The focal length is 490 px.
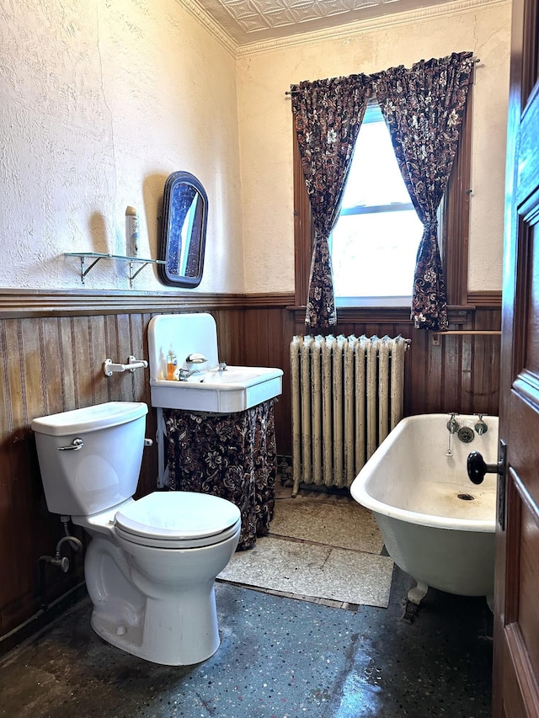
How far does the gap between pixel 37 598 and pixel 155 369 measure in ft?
3.51

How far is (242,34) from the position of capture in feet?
9.77

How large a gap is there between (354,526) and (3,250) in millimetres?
2065

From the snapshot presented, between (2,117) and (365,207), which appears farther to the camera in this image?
(365,207)

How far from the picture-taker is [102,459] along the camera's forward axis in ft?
5.80

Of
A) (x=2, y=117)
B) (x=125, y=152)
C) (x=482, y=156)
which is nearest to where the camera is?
(x=2, y=117)

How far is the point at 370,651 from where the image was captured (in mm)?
1645

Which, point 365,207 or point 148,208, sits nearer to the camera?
point 148,208

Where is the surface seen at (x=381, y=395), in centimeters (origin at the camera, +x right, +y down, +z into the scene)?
(64, 21, 279)

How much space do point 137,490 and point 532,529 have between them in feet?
6.44

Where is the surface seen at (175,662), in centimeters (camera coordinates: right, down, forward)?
(-31, 100, 160)

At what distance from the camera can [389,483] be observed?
2203 mm

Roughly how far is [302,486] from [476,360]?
1.30 metres

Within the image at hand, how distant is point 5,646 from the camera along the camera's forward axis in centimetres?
166

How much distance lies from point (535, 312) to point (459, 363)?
2.30 m

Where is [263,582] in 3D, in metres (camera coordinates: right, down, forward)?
(-0.03, 0.95, 2.07)

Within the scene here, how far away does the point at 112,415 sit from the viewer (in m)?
1.80

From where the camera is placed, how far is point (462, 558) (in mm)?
1525

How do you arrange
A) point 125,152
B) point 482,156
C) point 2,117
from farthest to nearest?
point 482,156 → point 125,152 → point 2,117

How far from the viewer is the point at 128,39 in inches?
87.0

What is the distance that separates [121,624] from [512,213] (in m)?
1.76

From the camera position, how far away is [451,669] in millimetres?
1561
